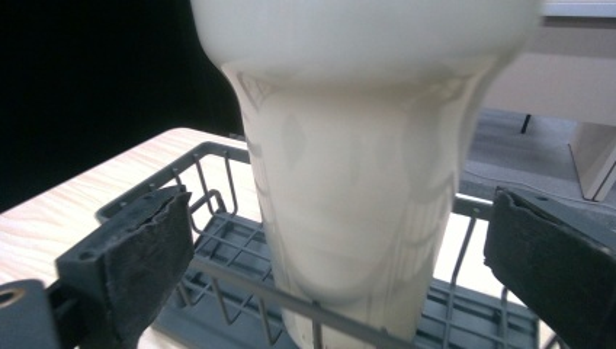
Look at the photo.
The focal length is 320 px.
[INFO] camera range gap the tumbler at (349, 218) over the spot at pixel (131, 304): 42 millimetres
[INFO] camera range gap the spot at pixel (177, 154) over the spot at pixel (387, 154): 332 millimetres
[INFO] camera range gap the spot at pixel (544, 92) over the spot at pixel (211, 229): 992 millimetres
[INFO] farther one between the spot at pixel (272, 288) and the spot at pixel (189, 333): The spot at pixel (189, 333)
